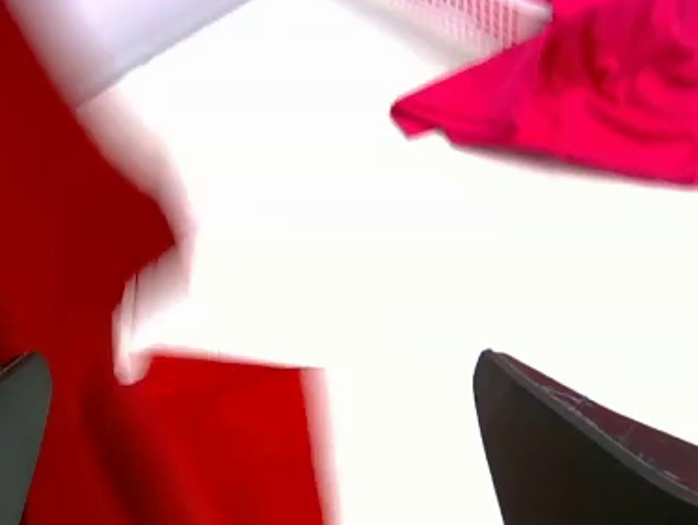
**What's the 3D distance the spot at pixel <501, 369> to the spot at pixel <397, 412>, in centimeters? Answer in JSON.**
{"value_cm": 40.6}

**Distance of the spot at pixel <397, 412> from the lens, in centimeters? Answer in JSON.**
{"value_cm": 53.4}

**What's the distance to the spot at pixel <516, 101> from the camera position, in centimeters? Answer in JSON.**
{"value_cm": 66.4}

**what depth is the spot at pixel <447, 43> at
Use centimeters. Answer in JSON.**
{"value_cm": 78.3}

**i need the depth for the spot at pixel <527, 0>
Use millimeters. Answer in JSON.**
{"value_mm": 653}

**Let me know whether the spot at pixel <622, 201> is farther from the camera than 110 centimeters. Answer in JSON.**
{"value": false}

